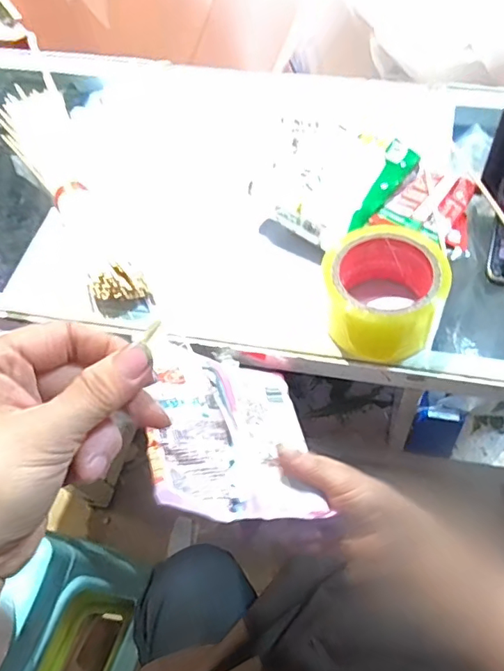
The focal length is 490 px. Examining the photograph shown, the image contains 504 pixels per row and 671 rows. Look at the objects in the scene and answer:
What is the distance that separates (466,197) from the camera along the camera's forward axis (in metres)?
0.484

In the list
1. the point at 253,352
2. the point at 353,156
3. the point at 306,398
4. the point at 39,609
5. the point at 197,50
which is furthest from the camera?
the point at 197,50

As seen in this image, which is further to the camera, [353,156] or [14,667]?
[14,667]

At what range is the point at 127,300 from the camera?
0.466 m

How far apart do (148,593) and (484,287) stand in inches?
19.35

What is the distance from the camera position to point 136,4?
82.7cm

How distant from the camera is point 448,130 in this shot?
581mm

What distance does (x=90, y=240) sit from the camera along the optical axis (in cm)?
51.8

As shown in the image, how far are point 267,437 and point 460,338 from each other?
241 millimetres

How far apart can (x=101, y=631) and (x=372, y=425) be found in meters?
0.818

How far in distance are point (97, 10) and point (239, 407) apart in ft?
2.515

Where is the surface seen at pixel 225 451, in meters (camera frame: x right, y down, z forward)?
(-0.016, 0.077, 0.314)

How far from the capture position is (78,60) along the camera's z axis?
0.733 metres

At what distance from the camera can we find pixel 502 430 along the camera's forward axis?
1.703 ft

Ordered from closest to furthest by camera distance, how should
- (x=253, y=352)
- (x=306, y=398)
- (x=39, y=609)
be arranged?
(x=253, y=352) < (x=306, y=398) < (x=39, y=609)

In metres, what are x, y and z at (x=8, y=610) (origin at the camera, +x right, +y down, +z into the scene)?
(-0.310, 0.357, 0.624)

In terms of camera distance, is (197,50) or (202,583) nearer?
(202,583)

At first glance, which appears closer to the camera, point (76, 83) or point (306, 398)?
point (306, 398)

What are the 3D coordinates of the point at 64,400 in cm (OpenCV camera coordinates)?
(-7.1, 2.8, 20.1)

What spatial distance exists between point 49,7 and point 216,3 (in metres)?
0.257

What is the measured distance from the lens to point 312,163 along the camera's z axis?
0.489 meters

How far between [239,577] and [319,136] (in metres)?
0.490

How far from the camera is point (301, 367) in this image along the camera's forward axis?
17.08 inches
